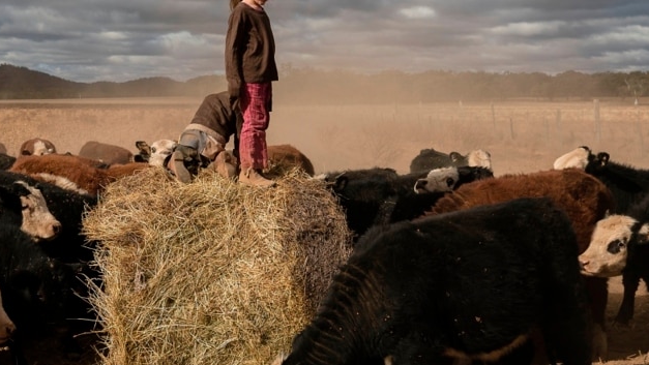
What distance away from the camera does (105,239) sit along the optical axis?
580cm

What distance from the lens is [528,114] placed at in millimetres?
50492

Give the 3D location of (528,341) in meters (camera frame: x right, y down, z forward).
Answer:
(1.62, 1.28, 6.25)

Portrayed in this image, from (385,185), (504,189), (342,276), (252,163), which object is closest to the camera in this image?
(342,276)

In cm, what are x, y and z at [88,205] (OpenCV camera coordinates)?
(-277, 27, 844)

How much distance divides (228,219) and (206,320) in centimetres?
82

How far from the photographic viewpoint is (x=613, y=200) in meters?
9.04

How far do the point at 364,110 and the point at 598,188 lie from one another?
43.6 m

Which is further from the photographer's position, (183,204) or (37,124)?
(37,124)

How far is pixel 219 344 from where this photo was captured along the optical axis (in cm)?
568

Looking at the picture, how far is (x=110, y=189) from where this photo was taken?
6742 mm

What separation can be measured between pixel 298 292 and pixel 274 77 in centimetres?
224

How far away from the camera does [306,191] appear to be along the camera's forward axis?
635 centimetres

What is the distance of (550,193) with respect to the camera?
26.7 feet

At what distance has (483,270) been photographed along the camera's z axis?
5.71 meters

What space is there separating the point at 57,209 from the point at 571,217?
5741 mm

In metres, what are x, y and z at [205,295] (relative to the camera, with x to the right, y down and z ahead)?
(-0.94, 0.88, 5.73)

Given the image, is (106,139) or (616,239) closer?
(616,239)

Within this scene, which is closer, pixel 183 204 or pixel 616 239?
pixel 183 204

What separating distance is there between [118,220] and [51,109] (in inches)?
2788

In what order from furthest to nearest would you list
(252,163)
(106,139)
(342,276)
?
(106,139), (252,163), (342,276)

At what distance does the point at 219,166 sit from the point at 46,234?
8.21 feet

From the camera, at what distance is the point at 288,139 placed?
1330 inches
